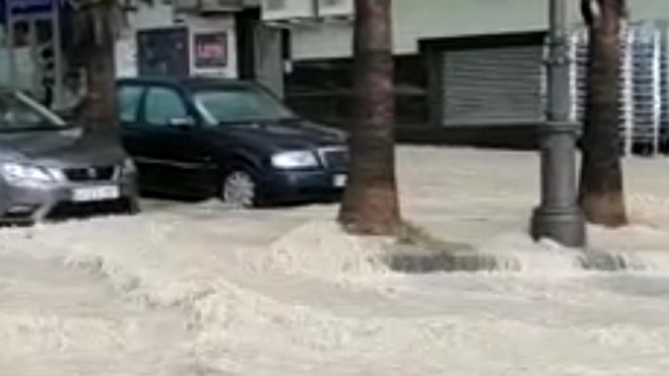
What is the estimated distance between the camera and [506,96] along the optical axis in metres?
23.5

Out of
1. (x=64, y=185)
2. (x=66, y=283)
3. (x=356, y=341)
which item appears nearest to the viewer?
(x=356, y=341)

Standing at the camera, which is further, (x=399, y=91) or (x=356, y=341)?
(x=399, y=91)

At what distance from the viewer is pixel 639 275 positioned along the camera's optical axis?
1191 centimetres

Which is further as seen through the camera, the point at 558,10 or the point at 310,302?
the point at 558,10

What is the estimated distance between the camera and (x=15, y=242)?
1354cm

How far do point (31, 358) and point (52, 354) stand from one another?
14 cm

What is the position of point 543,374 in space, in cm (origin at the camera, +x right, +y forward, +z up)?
(106, 816, -94)

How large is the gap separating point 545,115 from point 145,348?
5.01 meters

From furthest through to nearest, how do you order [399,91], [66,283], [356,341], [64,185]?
[399,91] > [64,185] > [66,283] > [356,341]

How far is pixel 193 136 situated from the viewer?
667 inches

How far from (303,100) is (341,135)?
29.5 feet

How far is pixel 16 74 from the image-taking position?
3177 centimetres

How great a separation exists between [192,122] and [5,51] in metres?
15.7

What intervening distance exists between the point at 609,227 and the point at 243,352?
5549 millimetres

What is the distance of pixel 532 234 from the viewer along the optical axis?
42.4 feet

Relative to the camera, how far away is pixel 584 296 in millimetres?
10915

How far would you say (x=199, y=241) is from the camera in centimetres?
1331

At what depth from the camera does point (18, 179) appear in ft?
47.4

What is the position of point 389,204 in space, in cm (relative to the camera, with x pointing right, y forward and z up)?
(45, 1313, -14)

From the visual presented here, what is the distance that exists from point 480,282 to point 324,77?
14.4m

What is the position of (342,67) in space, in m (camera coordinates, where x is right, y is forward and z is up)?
(0.12, 25.53, 1.91)

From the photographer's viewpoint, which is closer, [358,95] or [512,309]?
[512,309]
